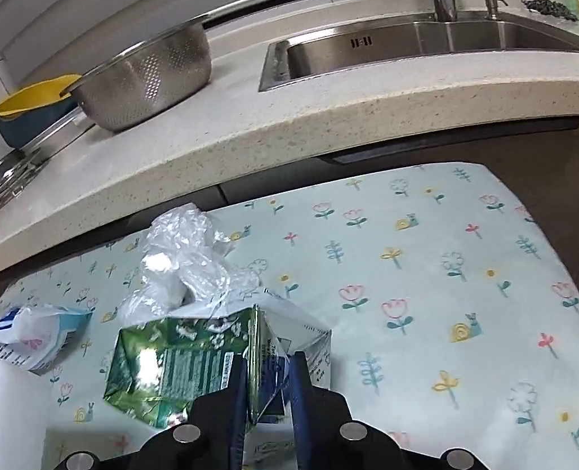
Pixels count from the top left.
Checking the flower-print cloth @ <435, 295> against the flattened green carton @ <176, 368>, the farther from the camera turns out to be the flower-print cloth.
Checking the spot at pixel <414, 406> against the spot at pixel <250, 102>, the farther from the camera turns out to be the spot at pixel <250, 102>.
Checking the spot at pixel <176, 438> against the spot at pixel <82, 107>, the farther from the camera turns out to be the spot at pixel <82, 107>.
